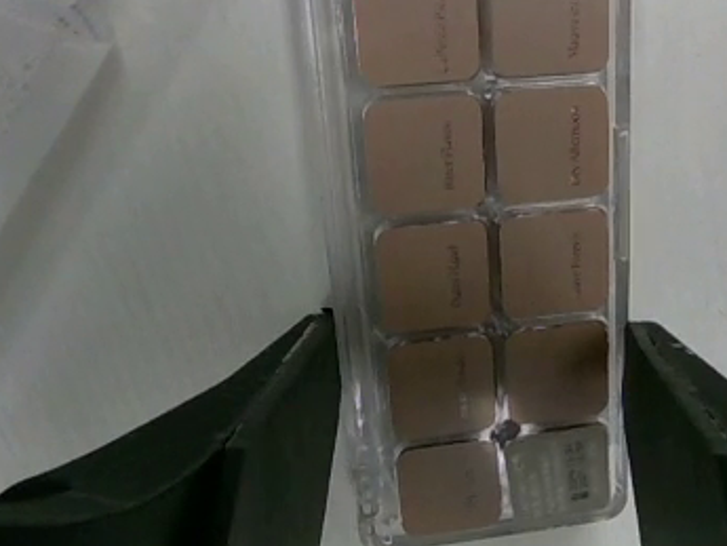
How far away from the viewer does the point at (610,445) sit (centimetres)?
I'd estimate 15.3 centimetres.
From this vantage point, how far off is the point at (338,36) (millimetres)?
About 123 millimetres.
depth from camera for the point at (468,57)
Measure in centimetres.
Roughly 12.4 centimetres from the viewpoint.
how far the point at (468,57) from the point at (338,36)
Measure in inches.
It's about 0.8 inches.
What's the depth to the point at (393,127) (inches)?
I'd say 5.0 inches.
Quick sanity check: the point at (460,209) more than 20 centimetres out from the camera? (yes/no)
no
